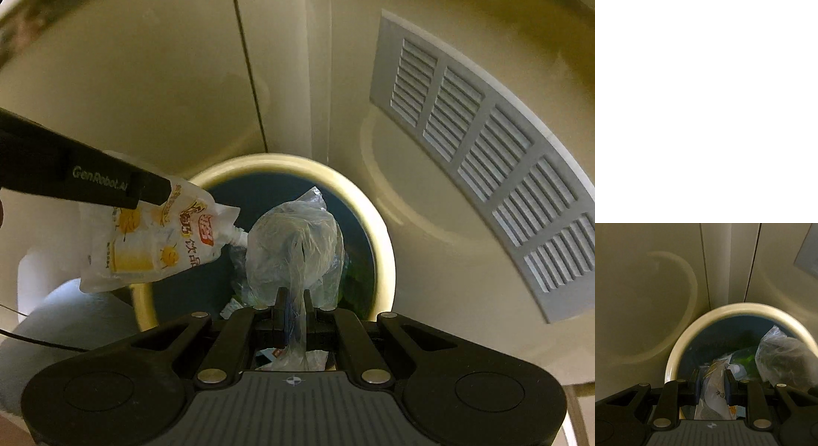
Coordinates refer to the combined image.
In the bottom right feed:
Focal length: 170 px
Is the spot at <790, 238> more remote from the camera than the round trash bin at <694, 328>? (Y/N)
N
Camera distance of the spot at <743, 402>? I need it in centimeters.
approximately 9.2 centimeters
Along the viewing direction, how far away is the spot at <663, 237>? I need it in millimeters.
approximately 140 millimeters
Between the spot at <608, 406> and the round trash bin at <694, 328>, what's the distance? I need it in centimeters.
approximately 24.6 centimeters
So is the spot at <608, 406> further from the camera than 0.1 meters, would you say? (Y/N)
N
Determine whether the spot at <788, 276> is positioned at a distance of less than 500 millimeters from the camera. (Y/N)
Y
